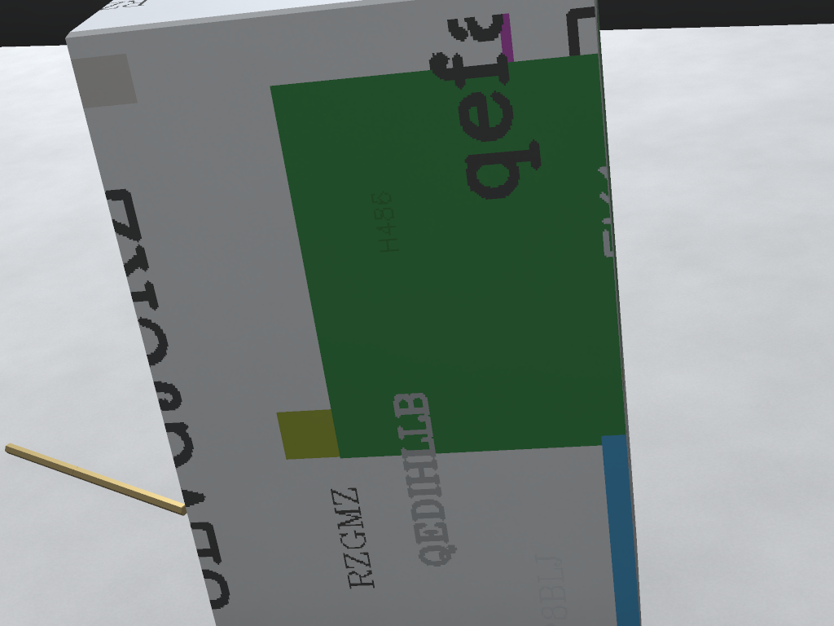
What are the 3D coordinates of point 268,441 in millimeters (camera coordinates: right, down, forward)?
(-31, 27, 267)

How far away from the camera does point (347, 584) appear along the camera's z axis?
282mm

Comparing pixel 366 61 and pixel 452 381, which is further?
pixel 452 381

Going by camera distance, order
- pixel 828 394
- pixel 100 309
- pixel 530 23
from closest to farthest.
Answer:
pixel 530 23 → pixel 828 394 → pixel 100 309

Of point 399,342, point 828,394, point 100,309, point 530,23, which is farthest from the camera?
point 100,309

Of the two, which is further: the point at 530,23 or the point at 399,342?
the point at 399,342

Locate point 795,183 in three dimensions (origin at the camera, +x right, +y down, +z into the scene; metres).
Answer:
(0.161, -0.055, 0.549)

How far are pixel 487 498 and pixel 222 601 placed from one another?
67mm

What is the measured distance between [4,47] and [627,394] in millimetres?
744

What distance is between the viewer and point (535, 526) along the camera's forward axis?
269mm

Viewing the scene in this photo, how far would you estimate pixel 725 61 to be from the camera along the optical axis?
0.719 m

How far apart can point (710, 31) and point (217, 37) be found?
600mm

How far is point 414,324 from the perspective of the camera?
25.1cm

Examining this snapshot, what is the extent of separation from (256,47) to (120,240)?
0.160 ft

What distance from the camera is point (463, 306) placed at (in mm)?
248

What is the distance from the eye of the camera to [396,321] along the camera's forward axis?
0.251 metres

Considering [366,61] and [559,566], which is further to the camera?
[559,566]

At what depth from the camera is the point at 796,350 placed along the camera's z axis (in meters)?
0.423

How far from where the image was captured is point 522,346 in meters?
0.250

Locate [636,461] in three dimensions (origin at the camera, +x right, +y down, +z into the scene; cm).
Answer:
(6.4, 4.4, 37.8)

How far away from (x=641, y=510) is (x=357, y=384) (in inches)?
5.09

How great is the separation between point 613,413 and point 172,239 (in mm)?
93

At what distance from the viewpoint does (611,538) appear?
268 millimetres
